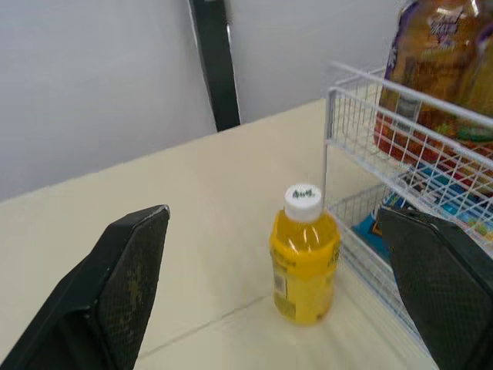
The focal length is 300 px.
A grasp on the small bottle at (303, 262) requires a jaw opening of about 5.7 cm.
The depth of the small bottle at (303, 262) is 24.2 cm.
